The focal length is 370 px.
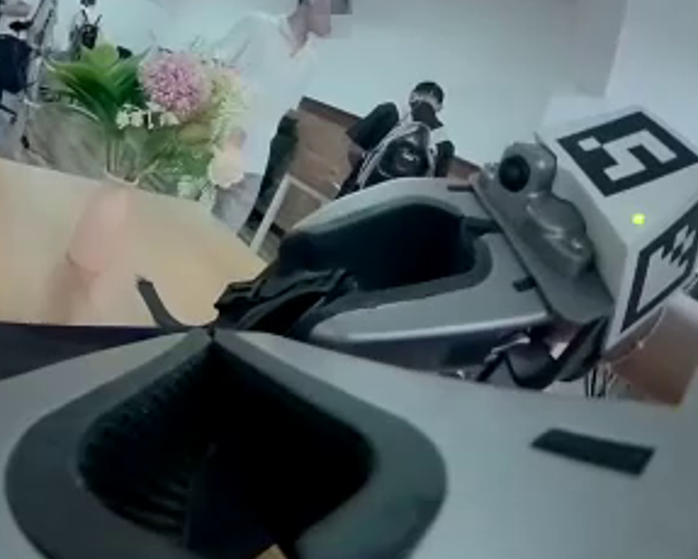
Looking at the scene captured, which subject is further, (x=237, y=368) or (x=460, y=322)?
(x=460, y=322)

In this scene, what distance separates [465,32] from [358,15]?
3.485 ft

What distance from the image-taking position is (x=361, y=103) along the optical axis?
310.6 centimetres

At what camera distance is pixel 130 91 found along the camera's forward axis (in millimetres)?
282

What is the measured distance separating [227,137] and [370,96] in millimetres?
3124

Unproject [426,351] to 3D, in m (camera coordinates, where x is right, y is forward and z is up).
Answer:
(0.029, 0.151, -0.027)

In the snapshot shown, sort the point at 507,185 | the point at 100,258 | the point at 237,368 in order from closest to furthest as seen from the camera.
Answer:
the point at 237,368
the point at 507,185
the point at 100,258

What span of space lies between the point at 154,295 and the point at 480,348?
412mm

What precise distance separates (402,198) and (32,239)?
44.3 cm

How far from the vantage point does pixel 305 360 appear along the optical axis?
0.099 m

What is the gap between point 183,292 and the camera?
1.617ft

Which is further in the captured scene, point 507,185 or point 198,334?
point 507,185

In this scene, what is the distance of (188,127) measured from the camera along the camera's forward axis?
30.8 cm

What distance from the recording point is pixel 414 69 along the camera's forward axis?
2.882m

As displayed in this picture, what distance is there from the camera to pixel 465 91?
274.3cm

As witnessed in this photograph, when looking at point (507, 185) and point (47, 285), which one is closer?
point (507, 185)

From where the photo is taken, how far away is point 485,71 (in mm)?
2664

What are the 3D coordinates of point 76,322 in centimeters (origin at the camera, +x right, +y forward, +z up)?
(-26.4, 31.4, -6.2)

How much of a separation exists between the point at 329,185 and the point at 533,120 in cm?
172.6

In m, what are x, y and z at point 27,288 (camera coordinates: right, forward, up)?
(-0.321, 0.294, -0.033)

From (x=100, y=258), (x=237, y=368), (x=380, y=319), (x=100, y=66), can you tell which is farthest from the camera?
(x=100, y=258)

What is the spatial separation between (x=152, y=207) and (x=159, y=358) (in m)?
0.683

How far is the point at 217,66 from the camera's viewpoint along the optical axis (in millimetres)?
299
